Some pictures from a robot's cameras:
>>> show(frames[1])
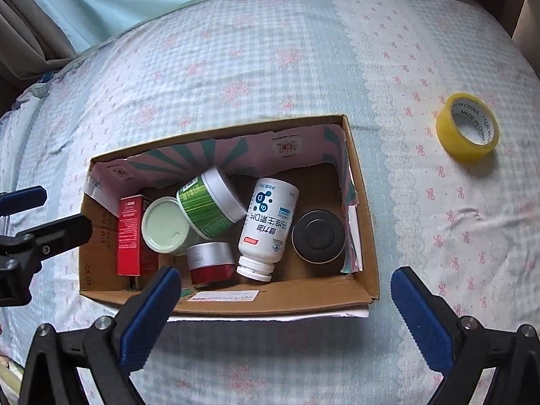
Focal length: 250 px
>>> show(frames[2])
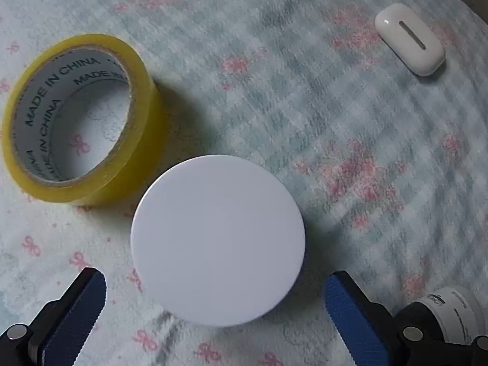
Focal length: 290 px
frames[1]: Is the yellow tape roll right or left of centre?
right
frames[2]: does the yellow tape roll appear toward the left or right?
left
